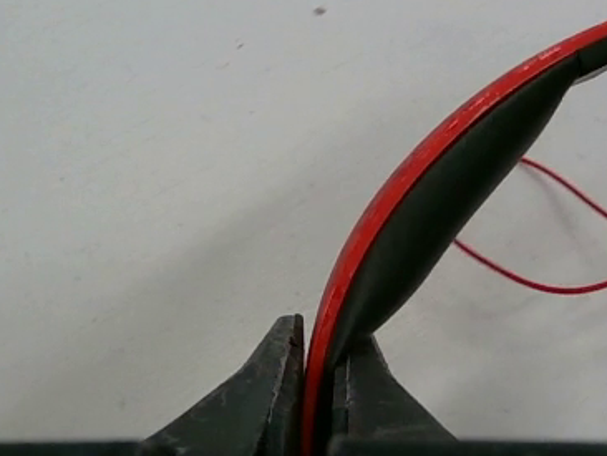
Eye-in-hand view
What depth would a depth sensor at the camera report for the red-and-black headband located at x=495, y=141? No need to be exact. Answer in a sentence. -> In this image, the depth of the red-and-black headband located at x=495, y=141 is roughly 0.12 m.
What depth would a depth sensor at the camera report for pixel x=93, y=198? No need to be exact. Answer in a sentence. -> In this image, the depth of pixel x=93, y=198 is roughly 0.34 m.
What depth would a depth sensor at the camera report for pixel x=140, y=229? No need to be exact. Answer in a sentence. -> In this image, the depth of pixel x=140, y=229 is roughly 0.34 m.
What depth would a depth sensor at the camera report for pixel x=15, y=150? No need to be exact. Answer in a sentence. -> In this image, the depth of pixel x=15, y=150 is roughly 0.35 m.
